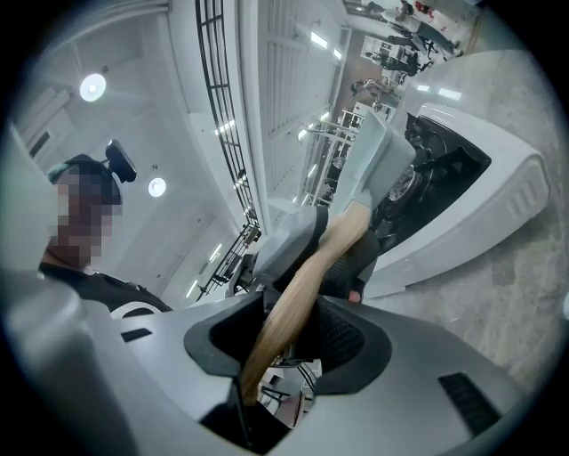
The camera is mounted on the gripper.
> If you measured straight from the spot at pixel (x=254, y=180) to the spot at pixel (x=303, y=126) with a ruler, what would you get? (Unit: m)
2.39
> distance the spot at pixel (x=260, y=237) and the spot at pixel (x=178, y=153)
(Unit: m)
3.79
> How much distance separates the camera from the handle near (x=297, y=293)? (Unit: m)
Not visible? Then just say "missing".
0.08
